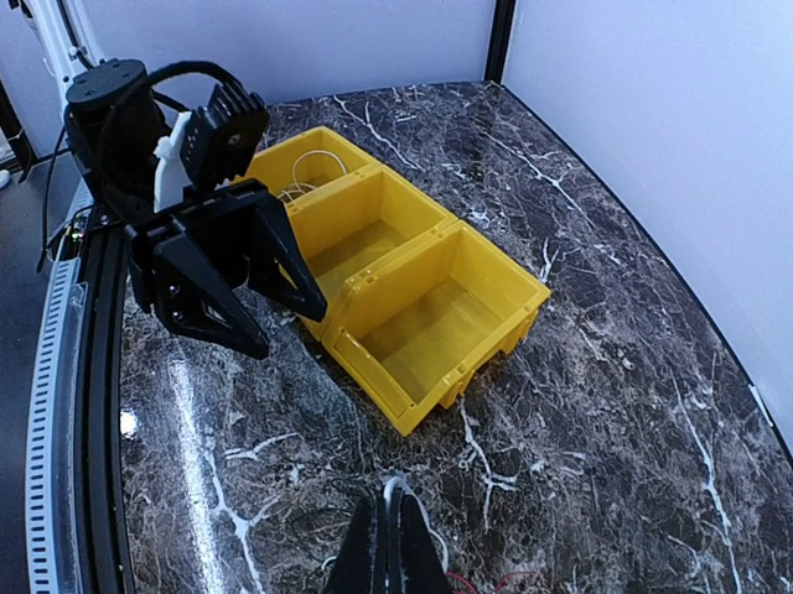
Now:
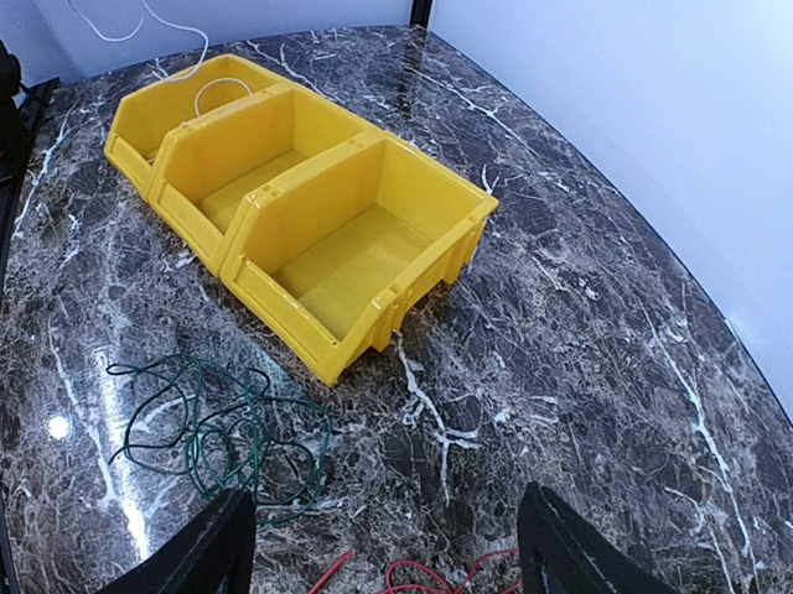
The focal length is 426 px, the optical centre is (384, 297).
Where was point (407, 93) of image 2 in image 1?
[481, 161]
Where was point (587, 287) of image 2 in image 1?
[625, 358]
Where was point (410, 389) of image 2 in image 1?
[467, 440]
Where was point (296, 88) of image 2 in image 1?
[385, 170]
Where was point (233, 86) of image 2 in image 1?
[327, 158]
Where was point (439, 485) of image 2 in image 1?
[481, 517]
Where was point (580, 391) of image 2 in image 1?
[605, 450]
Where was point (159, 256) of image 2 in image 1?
[265, 313]
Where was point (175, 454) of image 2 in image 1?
[277, 479]
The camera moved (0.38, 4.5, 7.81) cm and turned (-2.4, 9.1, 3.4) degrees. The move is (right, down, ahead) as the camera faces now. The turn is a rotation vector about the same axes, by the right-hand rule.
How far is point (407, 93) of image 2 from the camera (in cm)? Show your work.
In image 1: (481, 161)
Lens distortion: too large to triangulate
Depth by eye ≈ 54.7 cm
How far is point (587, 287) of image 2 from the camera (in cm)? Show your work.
In image 1: (625, 358)
Lens distortion: too large to triangulate
Depth by eye ≈ 38.0 cm
